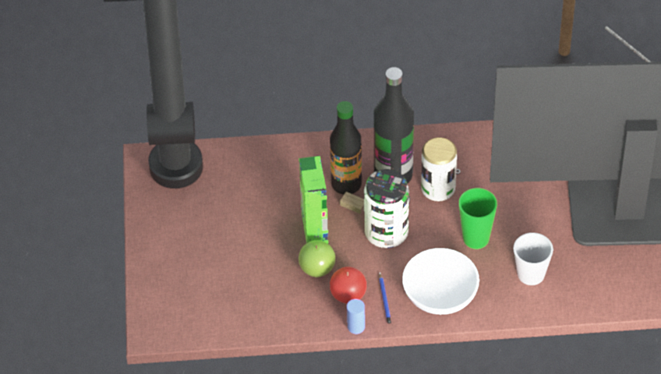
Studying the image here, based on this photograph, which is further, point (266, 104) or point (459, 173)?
point (266, 104)

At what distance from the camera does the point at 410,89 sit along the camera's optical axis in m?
5.33

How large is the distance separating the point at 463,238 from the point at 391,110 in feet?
0.94

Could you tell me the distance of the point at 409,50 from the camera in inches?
212.87

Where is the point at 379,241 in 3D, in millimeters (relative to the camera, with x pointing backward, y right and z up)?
(-4230, 92, -104)

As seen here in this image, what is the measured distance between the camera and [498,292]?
164.59 inches

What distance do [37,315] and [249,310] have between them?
0.94 meters

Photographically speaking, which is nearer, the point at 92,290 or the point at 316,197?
the point at 316,197

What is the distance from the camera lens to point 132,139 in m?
5.25

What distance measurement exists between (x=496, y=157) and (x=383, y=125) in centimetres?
22.3

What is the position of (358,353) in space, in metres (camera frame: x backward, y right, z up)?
(-4.881, 0.062, -0.364)

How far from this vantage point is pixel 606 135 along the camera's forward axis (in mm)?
4101

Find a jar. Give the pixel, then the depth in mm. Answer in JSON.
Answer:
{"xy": [386, 208], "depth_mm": 4142}

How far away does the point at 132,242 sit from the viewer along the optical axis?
4.27m

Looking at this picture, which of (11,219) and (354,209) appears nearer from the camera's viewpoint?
(354,209)

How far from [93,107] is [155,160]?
3.314 ft

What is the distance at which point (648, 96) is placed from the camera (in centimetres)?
401.3

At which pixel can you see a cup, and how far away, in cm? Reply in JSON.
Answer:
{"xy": [532, 257], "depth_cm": 420.4}

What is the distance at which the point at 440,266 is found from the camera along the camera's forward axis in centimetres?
420.0
